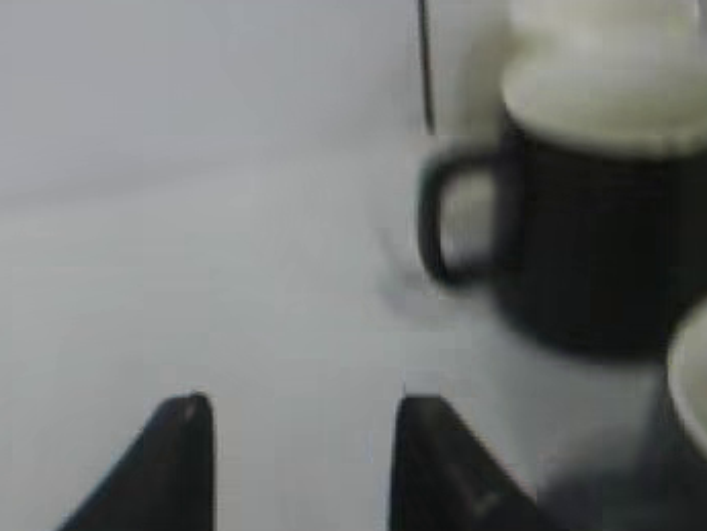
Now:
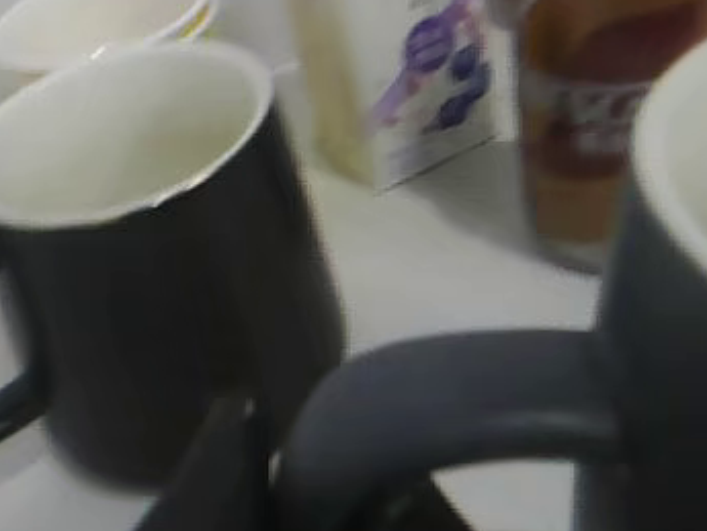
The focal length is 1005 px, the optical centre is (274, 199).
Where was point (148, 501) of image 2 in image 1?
[565, 367]
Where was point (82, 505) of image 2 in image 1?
[513, 356]
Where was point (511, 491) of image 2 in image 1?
out of view
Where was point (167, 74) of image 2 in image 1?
[660, 62]
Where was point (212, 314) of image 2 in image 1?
[668, 240]
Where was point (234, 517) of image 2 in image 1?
on the gripper
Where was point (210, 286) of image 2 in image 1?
[675, 219]
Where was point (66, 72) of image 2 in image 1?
[582, 43]
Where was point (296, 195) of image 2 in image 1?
out of view
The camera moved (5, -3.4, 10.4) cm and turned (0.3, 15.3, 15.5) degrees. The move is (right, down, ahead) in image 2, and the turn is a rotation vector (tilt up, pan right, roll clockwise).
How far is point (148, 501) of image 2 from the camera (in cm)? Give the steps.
Same point in image 1: (565, 367)
Lens distortion: small
With the camera's turn undone = (565, 367) rotated by (-0.3, -15.3, -15.5) degrees = (325, 320)
Disparity in y = 320 - 501 = -181 px
Pixels from centre = 320 - 199 = 121 px
Depth = (focal length * move down - pixels from centre * move ahead) / disparity = (1005 * (-3.4) - 121 * 10.4) / (-181) = (-3417 - 1258.4) / (-181) = -4675.4 / (-181) = 25.8 cm
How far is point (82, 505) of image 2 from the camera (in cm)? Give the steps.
Same point in image 1: (513, 356)
Lens distortion: small
With the camera's turn undone = (513, 356) rotated by (-0.3, -15.3, -15.5) degrees = (276, 324)
Disparity in x = 276 - 82 = 194 px
Pixels from centre = 276 - 274 = 2 px
Depth = (focal length * move right - pixels from centre * move ahead) / disparity = (1005 * 5 - 2 * 10.4) / 194 = (5025 - 20.8) / 194 = 5004.2 / 194 = 25.8 cm
